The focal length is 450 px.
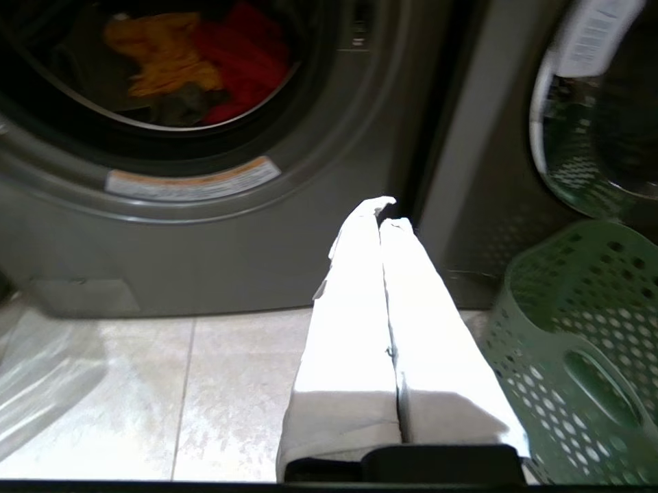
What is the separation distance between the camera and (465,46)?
1.723 ft

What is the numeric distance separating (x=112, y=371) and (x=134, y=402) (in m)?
0.077

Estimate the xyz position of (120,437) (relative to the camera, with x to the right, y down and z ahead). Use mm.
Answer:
(-355, 325, 755)

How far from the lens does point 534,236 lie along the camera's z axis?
74.1 centimetres

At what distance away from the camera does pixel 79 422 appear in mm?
767

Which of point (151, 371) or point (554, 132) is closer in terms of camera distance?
point (554, 132)

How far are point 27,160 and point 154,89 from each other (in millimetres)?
310

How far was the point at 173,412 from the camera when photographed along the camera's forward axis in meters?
0.781

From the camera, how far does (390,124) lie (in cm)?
58.4

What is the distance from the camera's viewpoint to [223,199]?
0.661 metres

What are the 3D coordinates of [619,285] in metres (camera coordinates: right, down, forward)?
(0.483, 0.064, 0.726)

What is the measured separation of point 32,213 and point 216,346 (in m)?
0.385

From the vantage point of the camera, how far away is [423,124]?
622mm

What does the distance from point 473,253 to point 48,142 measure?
665 millimetres

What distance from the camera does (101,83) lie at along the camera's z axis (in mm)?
748

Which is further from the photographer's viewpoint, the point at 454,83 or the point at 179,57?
the point at 179,57

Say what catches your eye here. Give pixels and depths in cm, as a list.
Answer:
- green laundry basket (583, 322): 81.2 cm
